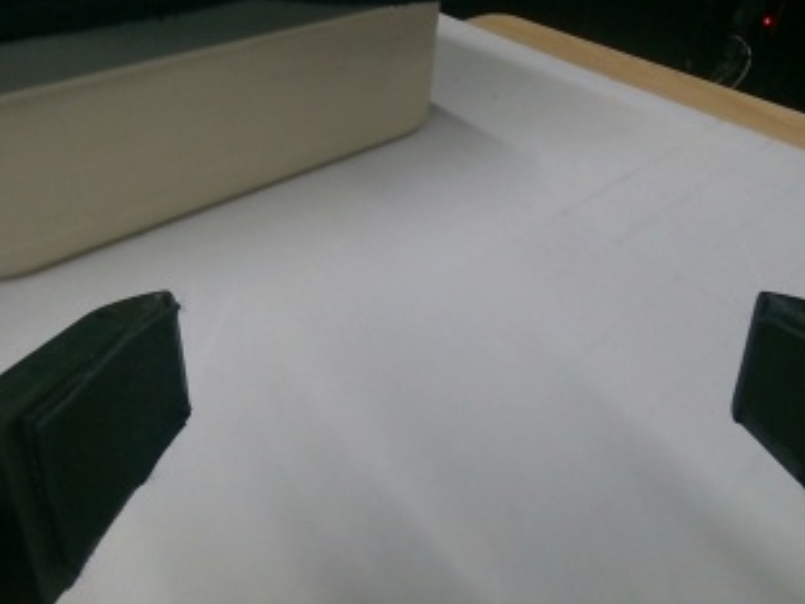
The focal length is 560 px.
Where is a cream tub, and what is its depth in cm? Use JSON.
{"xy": [163, 127], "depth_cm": 22.1}
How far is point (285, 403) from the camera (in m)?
0.181
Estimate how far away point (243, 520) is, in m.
0.153
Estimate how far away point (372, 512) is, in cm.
15.5
